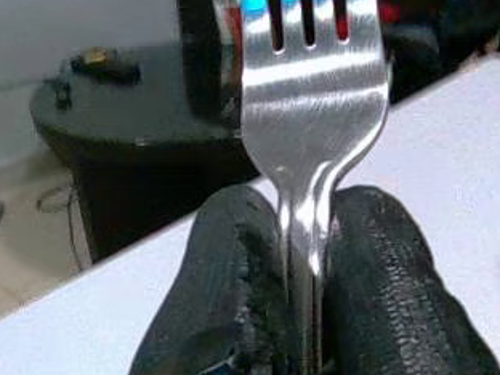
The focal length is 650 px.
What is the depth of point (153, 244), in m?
0.441
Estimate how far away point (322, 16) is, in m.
0.116
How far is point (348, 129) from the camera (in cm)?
10.7
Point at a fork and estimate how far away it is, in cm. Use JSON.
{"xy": [316, 98], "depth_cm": 11.1}
